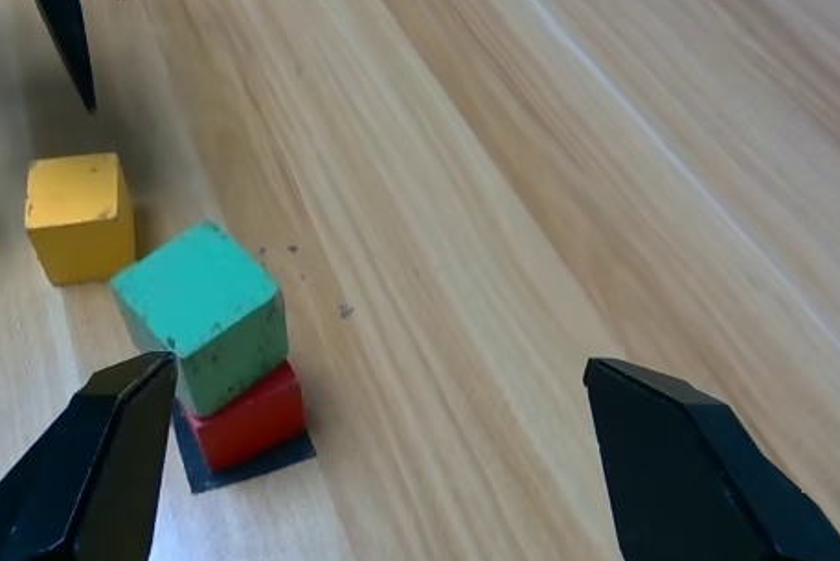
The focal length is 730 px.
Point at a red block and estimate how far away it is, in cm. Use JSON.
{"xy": [263, 418], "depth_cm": 26.3}
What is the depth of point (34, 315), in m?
0.319
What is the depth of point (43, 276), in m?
0.331
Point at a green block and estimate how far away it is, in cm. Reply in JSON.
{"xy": [197, 298], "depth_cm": 22.5}
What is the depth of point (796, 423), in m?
0.277
